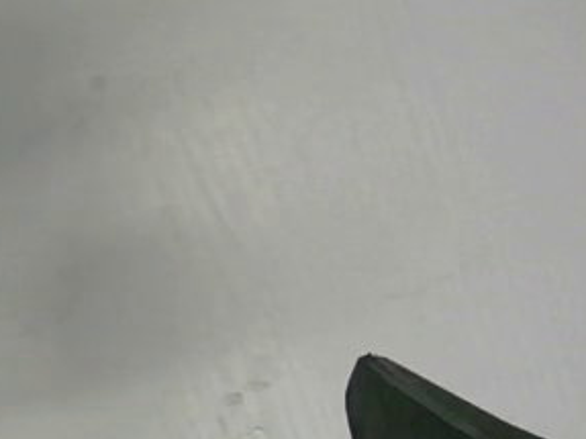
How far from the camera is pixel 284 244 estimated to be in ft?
0.994

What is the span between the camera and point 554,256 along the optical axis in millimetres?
329

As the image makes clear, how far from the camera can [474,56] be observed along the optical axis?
313mm

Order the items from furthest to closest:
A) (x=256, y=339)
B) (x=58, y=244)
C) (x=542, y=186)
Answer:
(x=542, y=186), (x=256, y=339), (x=58, y=244)

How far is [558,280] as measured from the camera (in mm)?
331

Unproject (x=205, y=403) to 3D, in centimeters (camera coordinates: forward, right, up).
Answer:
(30.2, -3.1, -6.3)

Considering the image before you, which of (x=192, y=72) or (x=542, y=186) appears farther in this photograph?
(x=542, y=186)

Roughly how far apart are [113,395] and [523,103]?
0.555ft

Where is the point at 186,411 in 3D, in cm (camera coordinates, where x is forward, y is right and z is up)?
(30.0, -3.7, -6.6)

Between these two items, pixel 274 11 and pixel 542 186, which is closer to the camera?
pixel 274 11

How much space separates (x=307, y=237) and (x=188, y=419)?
0.074m

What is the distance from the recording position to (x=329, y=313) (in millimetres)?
310

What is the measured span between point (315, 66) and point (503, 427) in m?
0.199

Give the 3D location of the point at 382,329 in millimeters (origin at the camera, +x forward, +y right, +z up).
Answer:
(316, 29, -38)

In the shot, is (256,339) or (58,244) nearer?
(58,244)

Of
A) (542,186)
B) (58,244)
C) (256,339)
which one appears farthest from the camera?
(542,186)

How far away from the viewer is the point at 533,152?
32.3 centimetres

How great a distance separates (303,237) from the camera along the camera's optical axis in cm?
30.4

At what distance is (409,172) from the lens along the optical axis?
312mm

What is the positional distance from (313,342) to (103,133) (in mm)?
101

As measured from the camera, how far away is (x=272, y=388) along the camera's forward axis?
1.009 ft

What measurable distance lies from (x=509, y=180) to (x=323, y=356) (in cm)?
8.6

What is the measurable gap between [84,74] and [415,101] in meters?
0.110
